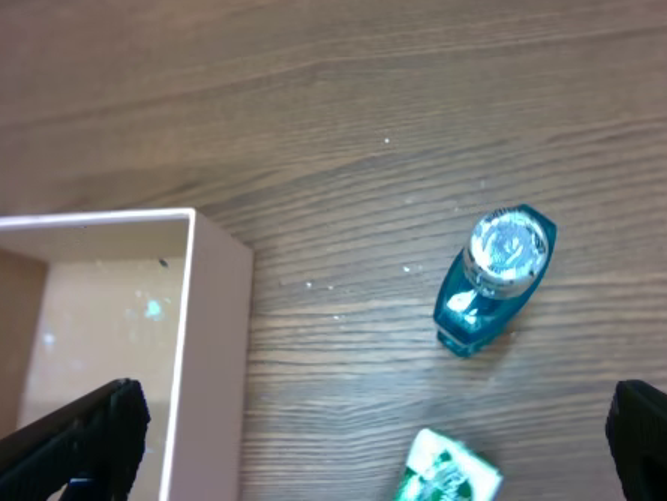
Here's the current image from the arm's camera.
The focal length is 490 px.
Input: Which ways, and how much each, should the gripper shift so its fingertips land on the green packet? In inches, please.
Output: right by 1.9 in; down by 7.5 in; forward by 5.3 in
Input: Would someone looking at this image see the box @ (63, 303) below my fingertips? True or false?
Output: false
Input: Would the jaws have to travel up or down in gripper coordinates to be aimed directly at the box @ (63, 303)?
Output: down
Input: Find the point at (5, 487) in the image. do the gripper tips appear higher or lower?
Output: higher
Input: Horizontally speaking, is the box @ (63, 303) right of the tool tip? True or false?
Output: false
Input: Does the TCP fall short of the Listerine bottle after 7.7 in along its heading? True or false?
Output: false
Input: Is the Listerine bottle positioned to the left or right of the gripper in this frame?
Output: right
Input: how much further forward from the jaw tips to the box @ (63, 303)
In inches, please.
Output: 10.4 in
